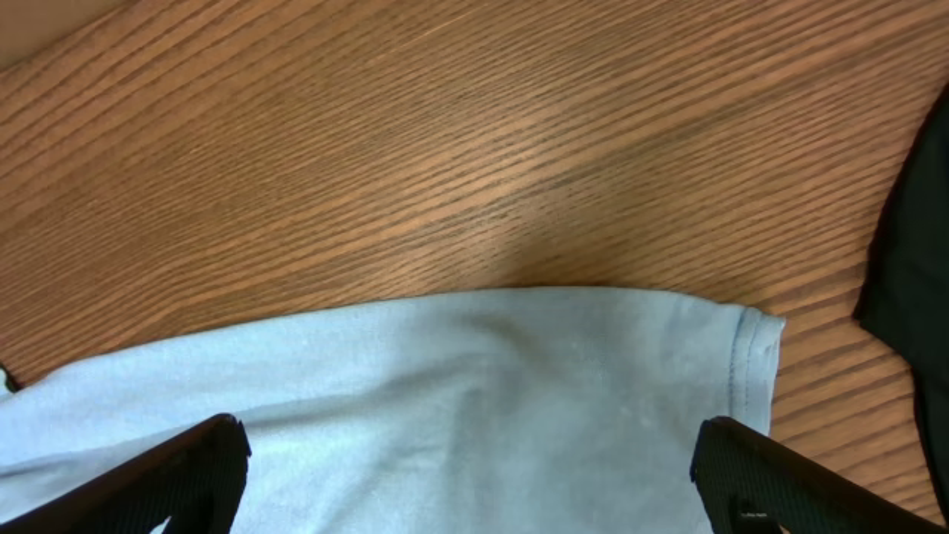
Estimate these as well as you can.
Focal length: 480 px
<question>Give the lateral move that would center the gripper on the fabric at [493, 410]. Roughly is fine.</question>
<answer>1 centimeter to the right</answer>
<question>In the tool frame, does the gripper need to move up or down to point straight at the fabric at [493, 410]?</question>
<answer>down</answer>
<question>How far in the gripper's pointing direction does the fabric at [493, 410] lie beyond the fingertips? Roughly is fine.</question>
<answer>11 centimeters</answer>
